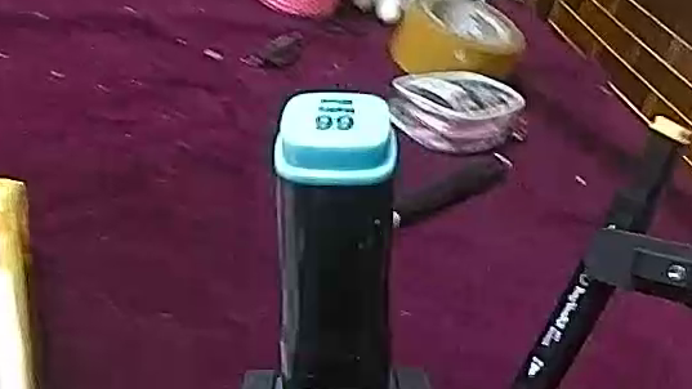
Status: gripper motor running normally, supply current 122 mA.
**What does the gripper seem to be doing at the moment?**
Approaching or grasping the upright object

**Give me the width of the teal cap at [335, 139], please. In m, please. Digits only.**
0.013

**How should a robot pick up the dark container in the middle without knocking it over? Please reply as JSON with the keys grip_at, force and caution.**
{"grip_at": "opposite sides of the dark body, below the lid", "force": "gentle but firm", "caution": "keep it upright and lift straight up, since it is tall and narrow"}

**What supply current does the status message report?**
122 mA

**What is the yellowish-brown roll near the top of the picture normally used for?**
Sticking or sealing things, like packages

